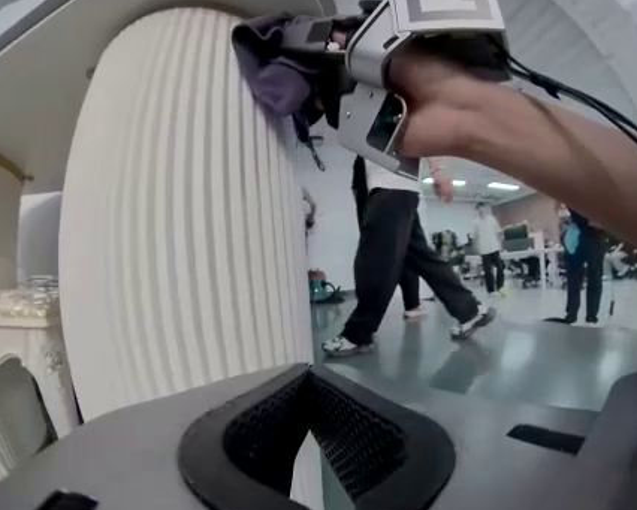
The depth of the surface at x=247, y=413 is 65 millimetres.
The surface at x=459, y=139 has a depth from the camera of 134 millimetres.
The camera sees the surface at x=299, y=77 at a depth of 178 millimetres.
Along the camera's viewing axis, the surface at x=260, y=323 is 168 millimetres out.
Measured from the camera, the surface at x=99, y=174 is 118 millimetres away.
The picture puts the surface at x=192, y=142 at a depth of 139 millimetres.
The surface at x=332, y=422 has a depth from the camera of 84 millimetres.
